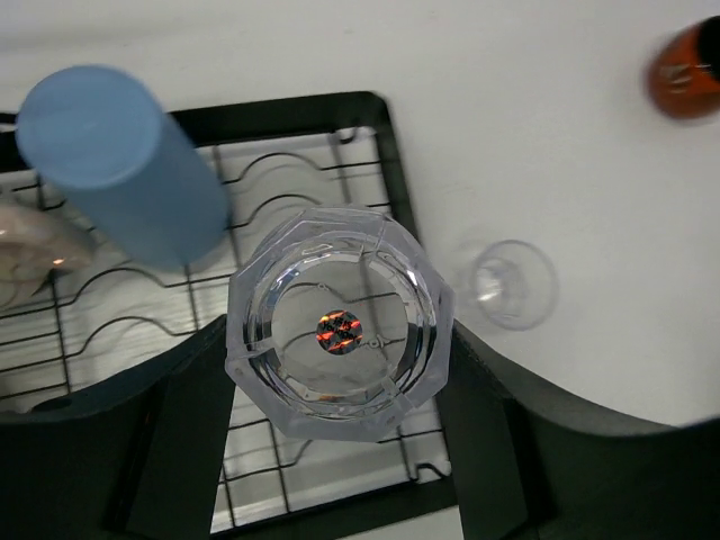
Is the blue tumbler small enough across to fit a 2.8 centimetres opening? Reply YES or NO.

NO

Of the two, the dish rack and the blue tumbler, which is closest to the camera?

the blue tumbler

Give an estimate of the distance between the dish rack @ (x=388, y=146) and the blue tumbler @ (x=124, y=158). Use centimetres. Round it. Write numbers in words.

nineteen centimetres

